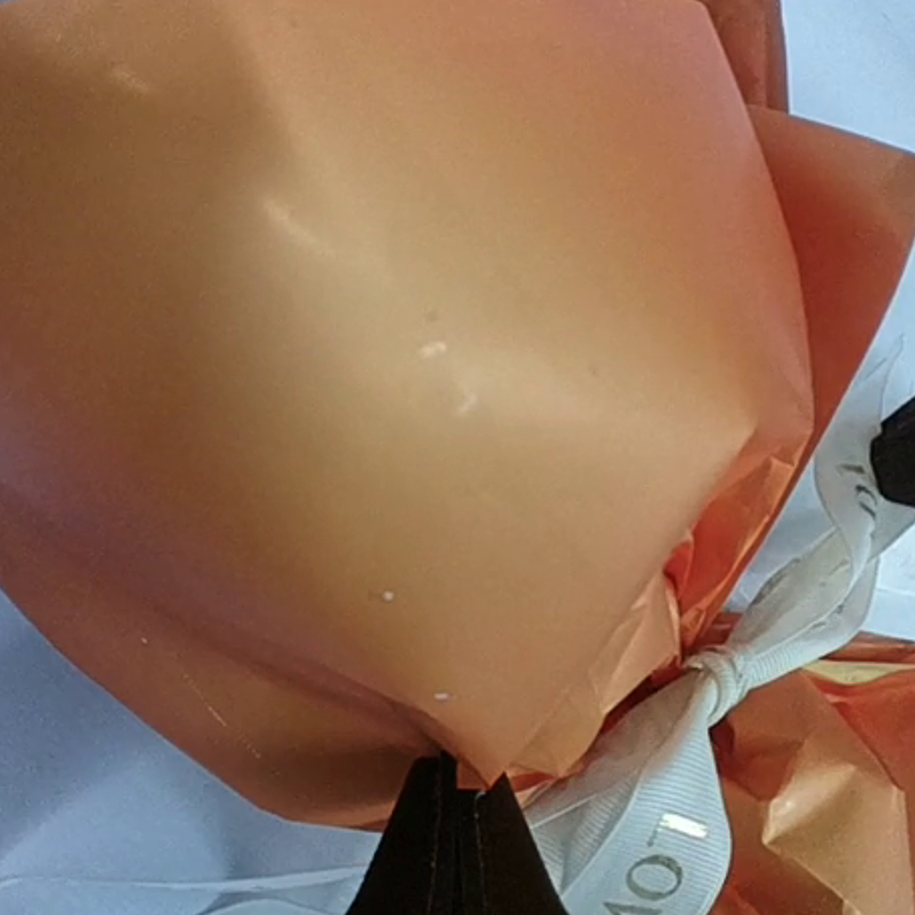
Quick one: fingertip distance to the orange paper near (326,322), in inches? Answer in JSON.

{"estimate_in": 2.9}

